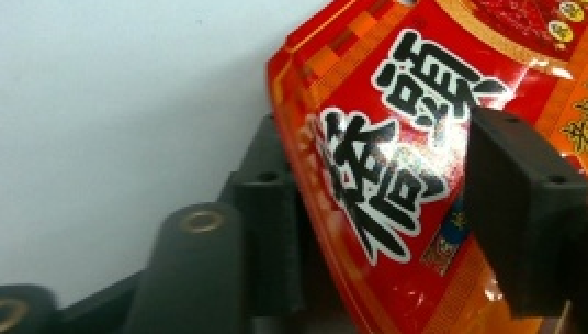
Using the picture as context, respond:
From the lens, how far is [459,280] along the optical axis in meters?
0.096

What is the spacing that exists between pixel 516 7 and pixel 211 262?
12.3 centimetres

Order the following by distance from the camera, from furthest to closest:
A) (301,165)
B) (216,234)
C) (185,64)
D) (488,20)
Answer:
(488,20) > (185,64) > (301,165) > (216,234)

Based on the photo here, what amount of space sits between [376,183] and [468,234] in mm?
23

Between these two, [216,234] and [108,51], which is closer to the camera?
[216,234]

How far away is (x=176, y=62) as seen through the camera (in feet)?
0.370

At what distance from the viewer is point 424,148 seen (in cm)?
11.2

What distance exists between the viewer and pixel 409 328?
0.092m

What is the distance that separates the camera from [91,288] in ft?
0.299

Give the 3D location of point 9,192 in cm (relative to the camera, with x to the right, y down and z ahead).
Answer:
(-5.1, 0.5, 9.5)

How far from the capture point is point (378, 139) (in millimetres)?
110

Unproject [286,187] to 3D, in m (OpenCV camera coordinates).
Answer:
(-0.001, 0.003, 0.080)

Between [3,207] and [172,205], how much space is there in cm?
2.9

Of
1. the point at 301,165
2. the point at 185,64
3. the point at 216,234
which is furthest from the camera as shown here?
the point at 185,64

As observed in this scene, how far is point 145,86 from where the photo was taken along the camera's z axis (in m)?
0.109

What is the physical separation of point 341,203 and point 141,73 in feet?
0.172

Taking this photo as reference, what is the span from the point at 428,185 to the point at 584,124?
0.050 metres

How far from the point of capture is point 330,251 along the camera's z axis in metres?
0.096

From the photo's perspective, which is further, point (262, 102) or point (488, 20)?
point (488, 20)

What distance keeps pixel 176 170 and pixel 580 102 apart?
0.347 feet

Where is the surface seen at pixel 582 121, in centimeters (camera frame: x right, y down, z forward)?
(7.7, -1.2, 11.8)

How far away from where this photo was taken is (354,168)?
0.105m

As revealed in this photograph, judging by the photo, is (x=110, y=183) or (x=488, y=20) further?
(x=488, y=20)
